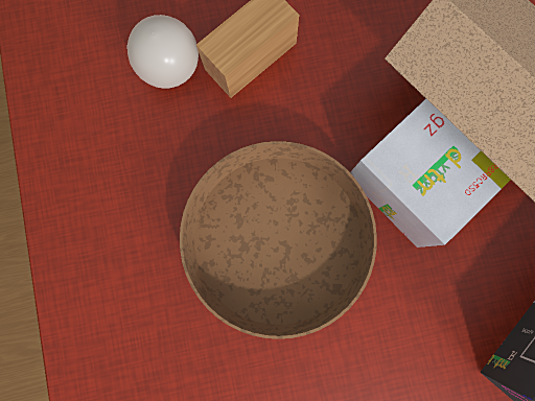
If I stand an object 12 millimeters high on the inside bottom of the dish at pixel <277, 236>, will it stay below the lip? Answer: Yes
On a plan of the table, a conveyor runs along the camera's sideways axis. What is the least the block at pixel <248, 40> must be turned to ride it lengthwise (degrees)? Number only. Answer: 41
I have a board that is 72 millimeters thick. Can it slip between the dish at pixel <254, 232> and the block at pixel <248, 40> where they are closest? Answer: No
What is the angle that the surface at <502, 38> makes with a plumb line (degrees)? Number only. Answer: 54
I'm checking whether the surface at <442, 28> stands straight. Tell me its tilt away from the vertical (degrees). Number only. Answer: 36
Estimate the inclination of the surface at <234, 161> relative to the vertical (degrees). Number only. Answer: 7
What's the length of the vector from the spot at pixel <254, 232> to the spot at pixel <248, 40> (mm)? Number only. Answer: 116
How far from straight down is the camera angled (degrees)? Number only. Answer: 8
